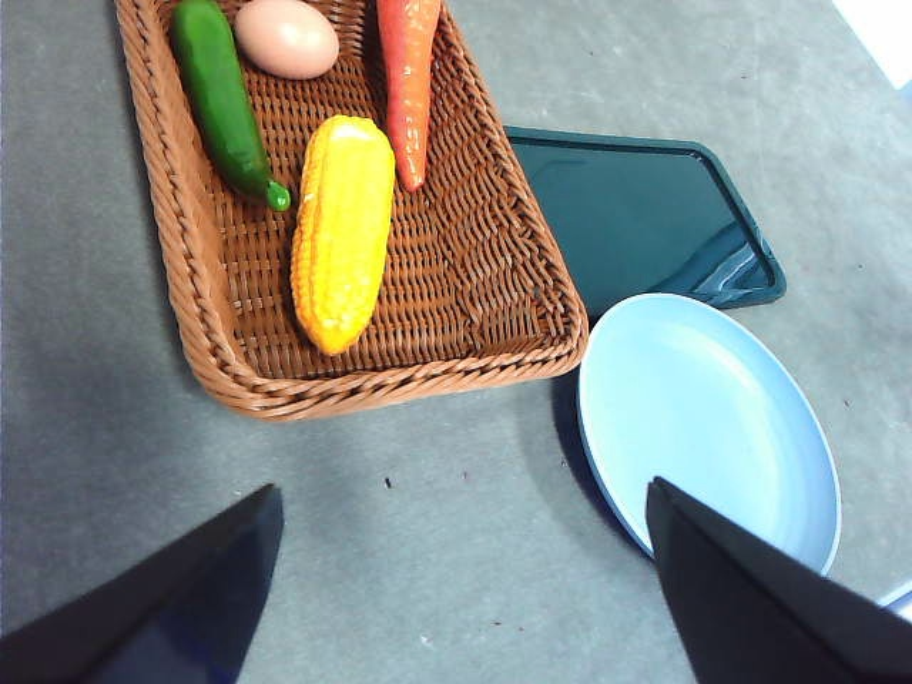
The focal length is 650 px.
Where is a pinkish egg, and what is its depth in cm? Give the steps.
Location: (287, 37)
Endpoints: (238, 39), (338, 39)
Size in pixels = 338 - 238 = 100 px
Actual size ≈ 5.6 cm
Depth = focal length * actual size / size in pixels = 650 * 5.6 / 100 = 36.4 cm
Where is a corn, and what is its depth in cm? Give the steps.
Location: (342, 227)
Endpoints: (295, 229), (387, 242)
Size in pixels = sqrt((387 - 295)^2 + (242 - 229)^2) = 93 px
Actual size ≈ 4.4 cm
Depth = focal length * actual size / size in pixels = 650 * 4.4 / 93 = 30.8 cm
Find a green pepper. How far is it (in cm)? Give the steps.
Location: (221, 99)
Endpoints: (196, 118), (248, 99)
Size in pixels = sqrt((248 - 196)^2 + (118 - 99)^2) = 55 px
Actual size ≈ 2.8 cm
Depth = focal length * actual size / size in pixels = 650 * 2.8 / 55 = 33.1 cm
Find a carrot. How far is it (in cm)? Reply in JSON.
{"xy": [405, 84], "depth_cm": 38.5}
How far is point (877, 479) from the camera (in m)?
0.49
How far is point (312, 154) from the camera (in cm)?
32.7
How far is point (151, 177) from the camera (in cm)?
27.0
